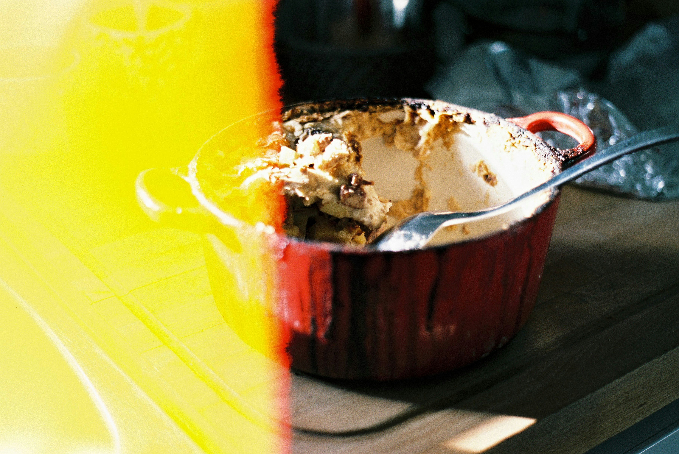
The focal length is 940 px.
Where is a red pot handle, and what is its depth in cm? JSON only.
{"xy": [563, 127], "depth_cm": 66.3}
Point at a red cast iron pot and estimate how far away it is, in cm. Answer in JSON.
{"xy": [388, 285], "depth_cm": 52.5}
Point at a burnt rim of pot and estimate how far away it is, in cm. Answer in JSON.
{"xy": [366, 106], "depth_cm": 67.7}
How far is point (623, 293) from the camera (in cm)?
65.2
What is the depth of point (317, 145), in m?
0.627
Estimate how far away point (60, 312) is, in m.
0.644
